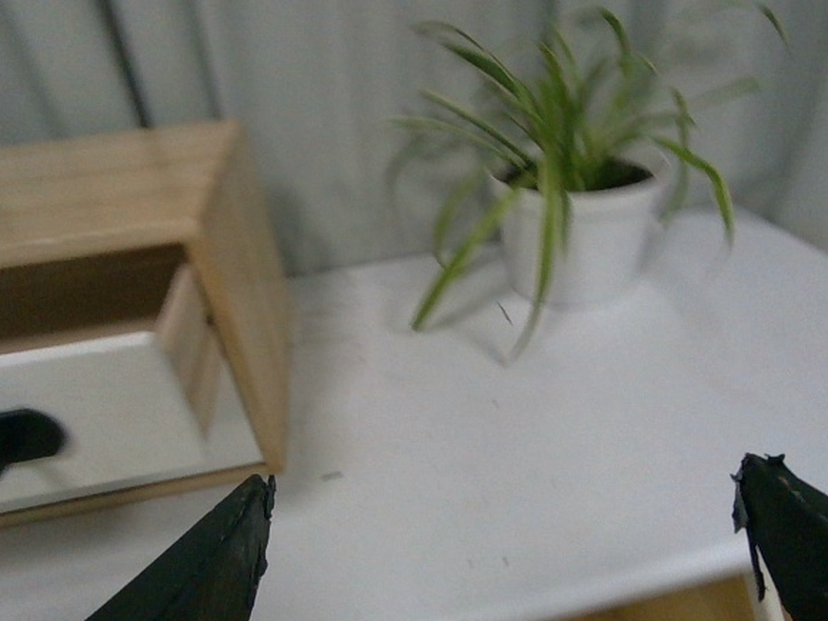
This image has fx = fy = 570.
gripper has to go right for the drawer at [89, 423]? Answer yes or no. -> No.
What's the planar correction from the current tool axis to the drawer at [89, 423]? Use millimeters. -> 168 mm to the left, 92 mm down.
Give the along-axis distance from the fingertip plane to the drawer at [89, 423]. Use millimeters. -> About 134 mm.
